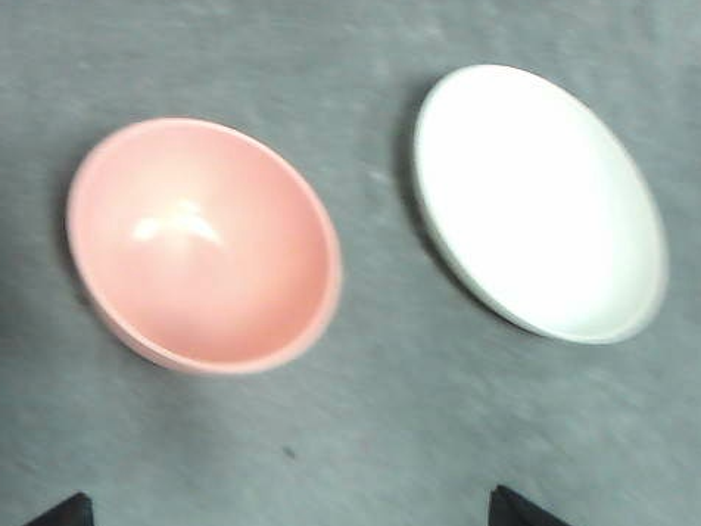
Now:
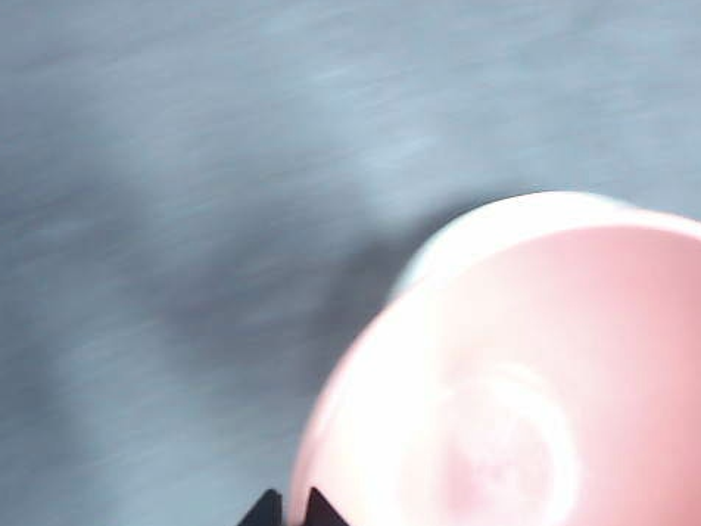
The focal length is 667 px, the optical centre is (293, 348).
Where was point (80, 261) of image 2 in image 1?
[209, 34]
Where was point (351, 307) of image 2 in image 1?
[387, 118]
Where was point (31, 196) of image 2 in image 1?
out of view
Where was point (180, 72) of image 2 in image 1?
out of view
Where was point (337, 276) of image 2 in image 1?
[379, 96]
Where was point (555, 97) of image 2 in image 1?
[529, 32]
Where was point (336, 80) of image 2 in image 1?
out of view
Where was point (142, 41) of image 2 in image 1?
out of view
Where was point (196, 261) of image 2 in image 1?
[286, 58]
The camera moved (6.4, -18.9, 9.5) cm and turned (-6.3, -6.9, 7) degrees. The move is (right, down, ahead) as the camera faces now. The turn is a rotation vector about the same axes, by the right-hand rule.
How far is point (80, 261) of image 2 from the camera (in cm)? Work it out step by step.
In image 1: (209, 34)
Lens distortion: small
Corrected for the turn = (209, 34) rotated by (6.3, 6.9, -7) degrees = (243, -48)
Parallax in y = -48 - 261 = -309 px
Pixels from centre = -48 - 348 = -396 px
Depth = (focal length * move down - pixels from centre * move ahead) / parallax = (667 * (-18.9) - (-396) * 9.5) / (-309) = (-12606.3 - (-3762)) / (-309) = -8844.3 / (-309) = 28.6 cm
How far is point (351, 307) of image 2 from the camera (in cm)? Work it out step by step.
In image 1: (387, 118)
Lens distortion: small
Corrected for the turn = (387, 118) rotated by (6.3, 6.9, -7) degrees = (441, 10)
Parallax in y = 10 - 307 = -297 px
Pixels from centre = 10 - 348 = -338 px
Depth = (focal length * move down - pixels from centre * move ahead) / parallax = (667 * (-18.9) - (-338) * 9.5) / (-297) = (-12606.3 - (-3211)) / (-297) = -9395.3 / (-297) = 31.6 cm
